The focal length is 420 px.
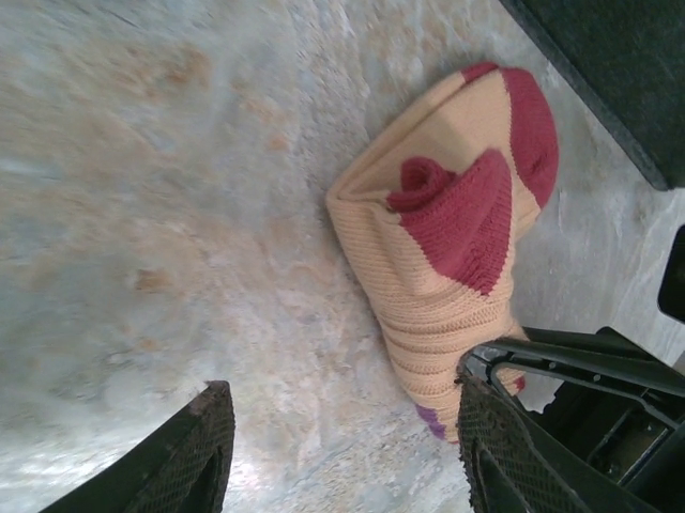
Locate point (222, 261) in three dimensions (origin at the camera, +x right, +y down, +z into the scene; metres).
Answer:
(-0.038, 0.001, 0.133)

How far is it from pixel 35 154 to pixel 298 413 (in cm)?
11.4

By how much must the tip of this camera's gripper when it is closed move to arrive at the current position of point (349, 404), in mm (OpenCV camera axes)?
(2, 25, 72)

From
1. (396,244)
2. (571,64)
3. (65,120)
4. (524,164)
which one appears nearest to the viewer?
(65,120)

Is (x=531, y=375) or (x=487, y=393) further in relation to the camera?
(x=531, y=375)

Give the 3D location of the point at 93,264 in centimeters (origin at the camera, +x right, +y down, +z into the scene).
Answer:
(-6.7, 0.2, 11.3)

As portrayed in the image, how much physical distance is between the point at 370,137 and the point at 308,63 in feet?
0.115

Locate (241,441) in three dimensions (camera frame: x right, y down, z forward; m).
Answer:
(-0.034, 0.063, 0.143)

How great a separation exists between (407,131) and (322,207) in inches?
1.79

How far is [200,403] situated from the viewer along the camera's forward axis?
0.262ft

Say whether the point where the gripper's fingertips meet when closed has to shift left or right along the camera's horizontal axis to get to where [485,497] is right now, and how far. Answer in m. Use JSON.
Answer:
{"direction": "right", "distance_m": 0.027}

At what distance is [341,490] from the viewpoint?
16.9cm

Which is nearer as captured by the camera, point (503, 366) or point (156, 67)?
point (156, 67)

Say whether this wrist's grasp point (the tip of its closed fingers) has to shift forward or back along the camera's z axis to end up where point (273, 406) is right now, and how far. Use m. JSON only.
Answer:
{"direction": "forward", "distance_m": 0.053}

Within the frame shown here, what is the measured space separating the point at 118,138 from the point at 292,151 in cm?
5.4

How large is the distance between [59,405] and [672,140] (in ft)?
1.111

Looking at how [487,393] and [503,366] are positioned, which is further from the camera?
[503,366]

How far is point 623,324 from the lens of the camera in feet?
0.999

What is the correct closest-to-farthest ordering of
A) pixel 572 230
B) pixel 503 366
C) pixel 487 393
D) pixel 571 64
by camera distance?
1. pixel 487 393
2. pixel 503 366
3. pixel 571 64
4. pixel 572 230

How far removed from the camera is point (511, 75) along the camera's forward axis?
0.181 m

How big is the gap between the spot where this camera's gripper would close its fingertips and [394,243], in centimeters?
5.8

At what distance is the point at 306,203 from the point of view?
0.148 meters

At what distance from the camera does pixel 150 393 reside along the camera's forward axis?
12.4 centimetres

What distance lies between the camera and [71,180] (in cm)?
10.9

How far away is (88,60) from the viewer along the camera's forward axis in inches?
4.26

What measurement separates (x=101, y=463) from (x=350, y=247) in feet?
0.327

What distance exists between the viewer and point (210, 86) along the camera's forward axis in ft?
0.414
